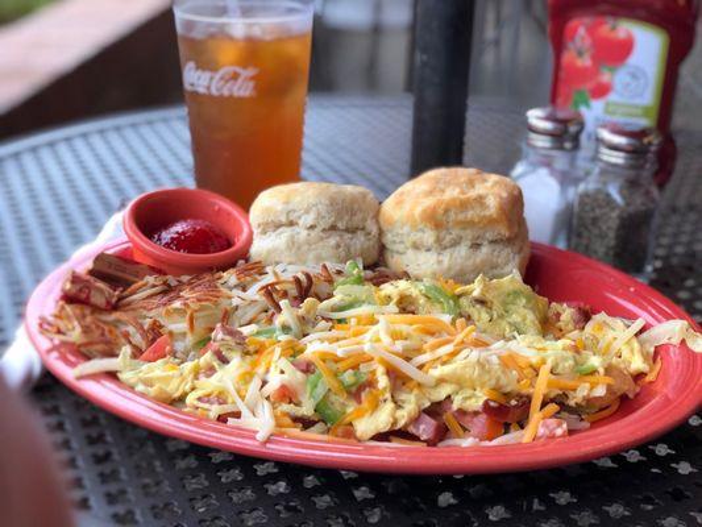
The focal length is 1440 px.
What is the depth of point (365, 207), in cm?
71.2
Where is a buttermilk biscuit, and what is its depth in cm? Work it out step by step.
Position in the image: (455, 225)
Edges: (381, 227), (526, 225)
Span in the image = √((526 − 381)² + (227 − 225)²) = 145 px
Physical span ≈ 7.1 cm
Depth = focal length × physical span ÷ span in the image = 1440 × 7.1 ÷ 145 = 70.5 cm
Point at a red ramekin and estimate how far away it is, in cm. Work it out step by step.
Position in the image: (183, 210)
Edges: (124, 223), (252, 235)
Span in the image = √((252 − 124)² + (235 − 223)²) = 129 px
Physical span ≈ 6.5 cm
Depth = focal length × physical span ÷ span in the image = 1440 × 6.5 ÷ 129 = 72.6 cm
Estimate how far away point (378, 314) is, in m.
0.64
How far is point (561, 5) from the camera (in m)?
0.88
